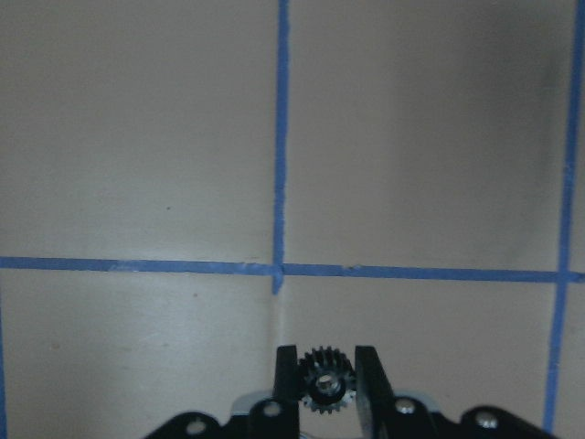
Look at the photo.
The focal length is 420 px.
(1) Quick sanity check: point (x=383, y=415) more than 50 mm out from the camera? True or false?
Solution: true
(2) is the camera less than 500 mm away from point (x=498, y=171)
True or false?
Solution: true
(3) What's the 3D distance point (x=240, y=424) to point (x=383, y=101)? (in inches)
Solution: Roughly 11.5 in in a straight line.
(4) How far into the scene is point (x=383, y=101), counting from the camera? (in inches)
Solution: It's 13.7 in away.
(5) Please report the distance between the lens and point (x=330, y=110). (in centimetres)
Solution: I'd say 34.7 cm.
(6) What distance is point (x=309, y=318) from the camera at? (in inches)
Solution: The depth is 14.6 in.
